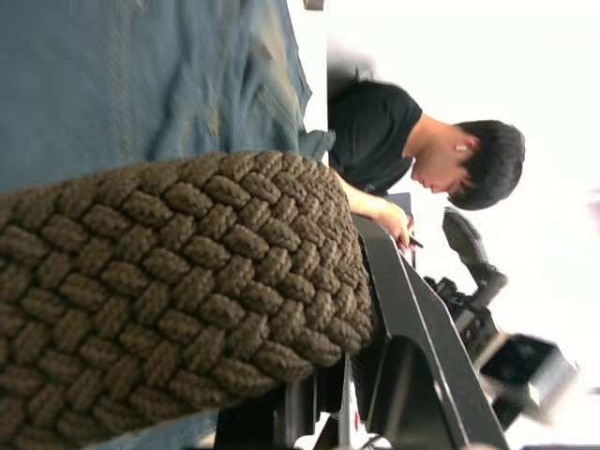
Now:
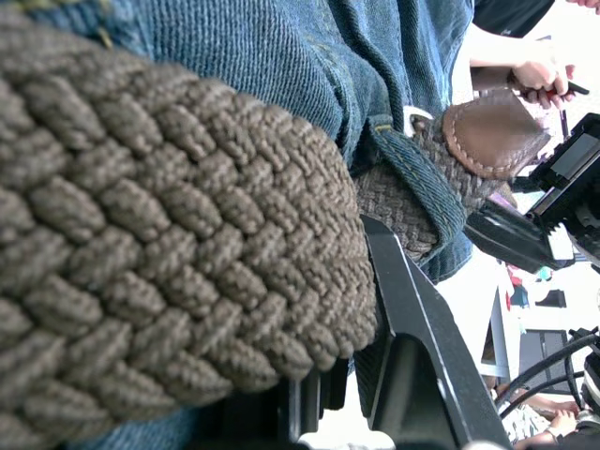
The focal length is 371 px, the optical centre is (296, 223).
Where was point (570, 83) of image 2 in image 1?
[410, 237]
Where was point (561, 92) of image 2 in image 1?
[405, 242]
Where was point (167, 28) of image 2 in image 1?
out of view
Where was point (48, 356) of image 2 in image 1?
out of view
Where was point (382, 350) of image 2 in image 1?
on the gripper
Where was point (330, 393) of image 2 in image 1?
on the gripper
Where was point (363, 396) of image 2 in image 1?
on the gripper
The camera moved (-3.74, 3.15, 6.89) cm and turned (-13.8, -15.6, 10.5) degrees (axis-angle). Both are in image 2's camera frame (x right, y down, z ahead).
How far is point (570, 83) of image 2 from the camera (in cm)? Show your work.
In image 1: (410, 237)
Lens distortion: too large to triangulate
Depth ≈ 77.0 cm
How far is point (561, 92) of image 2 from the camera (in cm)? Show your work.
In image 1: (405, 242)
Lens distortion: too large to triangulate
Depth ≈ 77.4 cm
